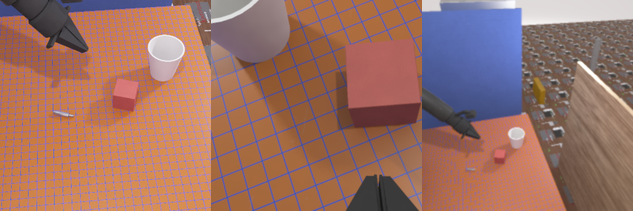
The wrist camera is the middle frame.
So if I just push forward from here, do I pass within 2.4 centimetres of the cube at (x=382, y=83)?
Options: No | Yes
Yes
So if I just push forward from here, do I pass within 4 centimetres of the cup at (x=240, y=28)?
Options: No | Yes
No
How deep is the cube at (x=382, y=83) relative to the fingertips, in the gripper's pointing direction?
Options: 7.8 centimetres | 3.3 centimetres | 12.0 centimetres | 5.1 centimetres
12.0 centimetres
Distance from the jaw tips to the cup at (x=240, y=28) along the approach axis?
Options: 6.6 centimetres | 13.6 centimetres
13.6 centimetres
